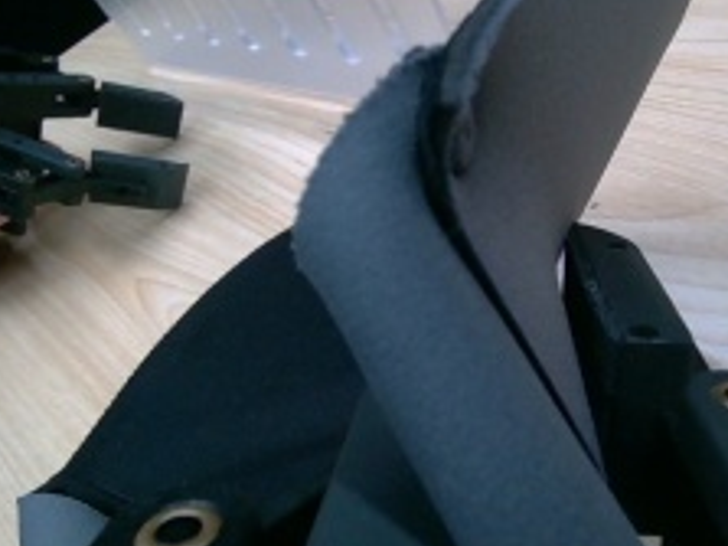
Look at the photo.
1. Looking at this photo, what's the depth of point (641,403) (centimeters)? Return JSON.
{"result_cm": 7.4}
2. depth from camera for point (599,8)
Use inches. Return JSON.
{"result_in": 3.2}
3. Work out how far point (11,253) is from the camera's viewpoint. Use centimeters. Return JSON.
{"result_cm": 39.4}
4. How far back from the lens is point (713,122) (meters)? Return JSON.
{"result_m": 0.241}
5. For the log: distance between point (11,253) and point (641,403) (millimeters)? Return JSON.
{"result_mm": 382}
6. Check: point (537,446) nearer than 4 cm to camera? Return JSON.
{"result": false}
